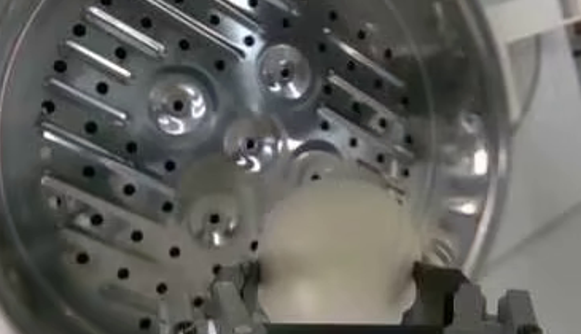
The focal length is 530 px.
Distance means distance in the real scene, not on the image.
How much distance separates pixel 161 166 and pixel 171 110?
0.115 ft

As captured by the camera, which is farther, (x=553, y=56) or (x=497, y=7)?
(x=553, y=56)

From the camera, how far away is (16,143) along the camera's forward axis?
0.287 metres

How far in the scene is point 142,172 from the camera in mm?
324

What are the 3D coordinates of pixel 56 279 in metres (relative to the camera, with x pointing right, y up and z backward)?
(-0.133, -0.064, -0.305)

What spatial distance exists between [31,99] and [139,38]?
69 mm

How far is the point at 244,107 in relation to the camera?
34.1 cm

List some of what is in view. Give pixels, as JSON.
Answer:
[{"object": "baozi", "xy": [336, 252]}]

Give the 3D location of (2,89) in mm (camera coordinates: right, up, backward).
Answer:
(-148, 40, -274)

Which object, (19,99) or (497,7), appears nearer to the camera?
(19,99)

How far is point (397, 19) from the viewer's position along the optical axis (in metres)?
0.372

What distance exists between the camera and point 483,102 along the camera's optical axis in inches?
13.16

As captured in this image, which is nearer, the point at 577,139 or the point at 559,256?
the point at 559,256

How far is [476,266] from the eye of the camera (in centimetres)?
32.9

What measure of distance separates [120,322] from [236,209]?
0.098 metres

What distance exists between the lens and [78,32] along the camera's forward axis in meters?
0.302

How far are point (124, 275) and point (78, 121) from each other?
0.097 meters

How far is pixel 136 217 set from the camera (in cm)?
32.4
